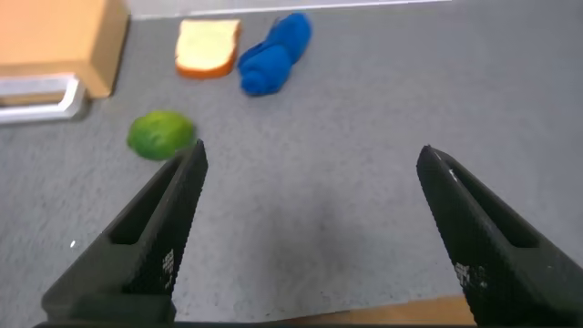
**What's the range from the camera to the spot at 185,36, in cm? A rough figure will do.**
53 centimeters

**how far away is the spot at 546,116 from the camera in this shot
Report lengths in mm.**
470 millimeters

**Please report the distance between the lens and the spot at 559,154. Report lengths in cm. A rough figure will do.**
43 centimeters

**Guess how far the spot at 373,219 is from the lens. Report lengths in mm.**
382 millimeters

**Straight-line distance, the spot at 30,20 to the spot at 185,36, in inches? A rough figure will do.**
9 inches

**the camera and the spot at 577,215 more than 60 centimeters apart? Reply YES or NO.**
NO

